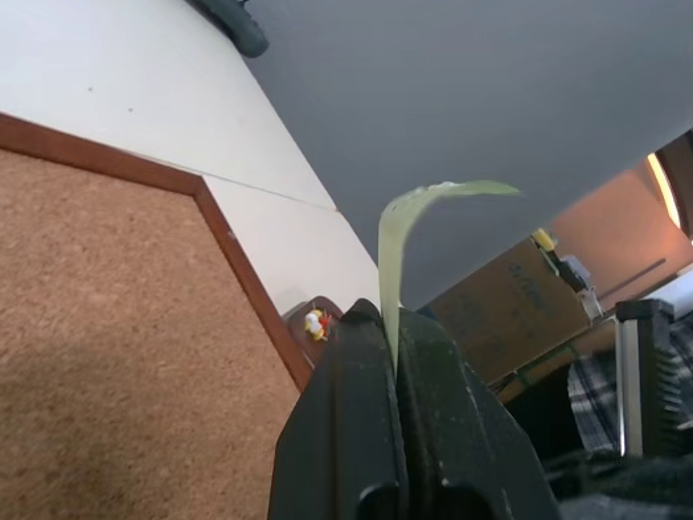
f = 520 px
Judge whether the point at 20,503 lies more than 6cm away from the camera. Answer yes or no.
Yes
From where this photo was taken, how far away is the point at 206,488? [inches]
About 6.5in
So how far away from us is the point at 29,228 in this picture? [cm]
About 17.3cm
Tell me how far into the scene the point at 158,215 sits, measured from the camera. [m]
About 0.245m
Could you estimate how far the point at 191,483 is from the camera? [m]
About 0.162m
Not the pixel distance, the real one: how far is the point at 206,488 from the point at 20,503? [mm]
About 60mm
